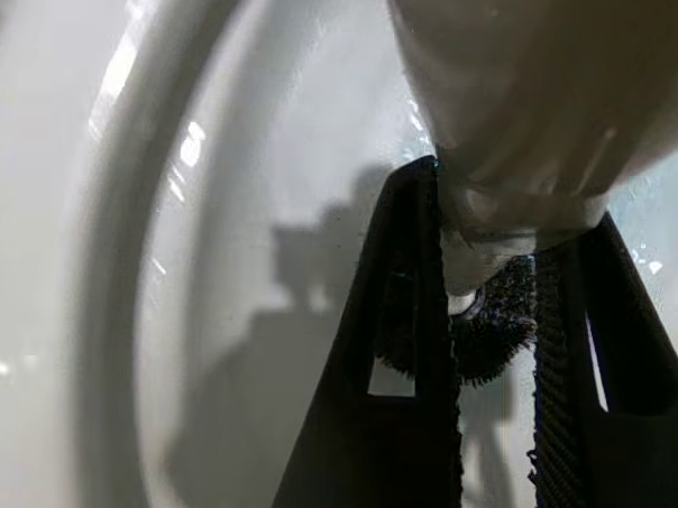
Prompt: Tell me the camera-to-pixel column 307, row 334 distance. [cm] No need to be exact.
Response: 33 cm.

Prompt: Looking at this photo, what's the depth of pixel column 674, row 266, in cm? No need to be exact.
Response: 33 cm.

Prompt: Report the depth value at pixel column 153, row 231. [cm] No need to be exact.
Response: 26 cm.

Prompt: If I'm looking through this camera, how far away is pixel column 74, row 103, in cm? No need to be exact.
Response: 21 cm.

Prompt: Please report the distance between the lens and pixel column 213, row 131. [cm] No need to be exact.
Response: 27 cm.

